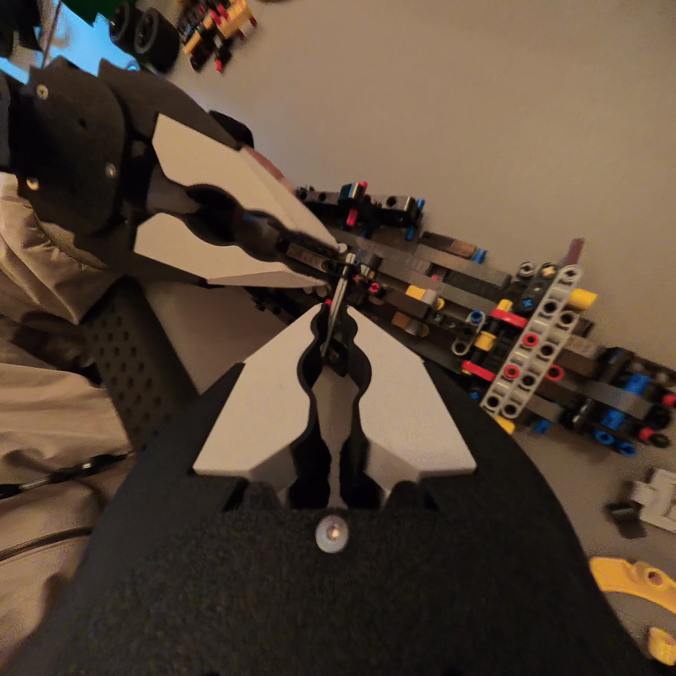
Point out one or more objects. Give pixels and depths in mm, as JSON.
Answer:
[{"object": "thin grey axle", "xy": [340, 292], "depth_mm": 146}]

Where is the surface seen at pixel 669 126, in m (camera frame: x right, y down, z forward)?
(0.145, -0.092, 0.124)

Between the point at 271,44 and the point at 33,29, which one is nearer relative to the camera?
the point at 271,44

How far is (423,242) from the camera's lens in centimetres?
16.5

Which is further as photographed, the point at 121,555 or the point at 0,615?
the point at 0,615

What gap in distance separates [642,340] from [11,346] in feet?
1.753

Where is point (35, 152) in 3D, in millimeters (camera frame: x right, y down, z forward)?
(-146, -89, 137)

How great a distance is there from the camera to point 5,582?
0.729 feet

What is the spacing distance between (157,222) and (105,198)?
0.084 feet

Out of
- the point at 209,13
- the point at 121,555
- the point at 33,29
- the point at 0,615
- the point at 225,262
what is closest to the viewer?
the point at 121,555

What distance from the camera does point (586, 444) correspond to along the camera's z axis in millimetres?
136

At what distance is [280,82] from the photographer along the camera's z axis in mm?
229

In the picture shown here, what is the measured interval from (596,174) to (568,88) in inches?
1.86

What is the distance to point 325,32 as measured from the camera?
0.209 m

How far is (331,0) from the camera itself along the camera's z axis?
207 mm

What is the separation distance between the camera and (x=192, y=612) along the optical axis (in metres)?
0.041

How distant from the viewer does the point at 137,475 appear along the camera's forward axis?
0.205 ft

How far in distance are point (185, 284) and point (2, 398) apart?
21.1 centimetres
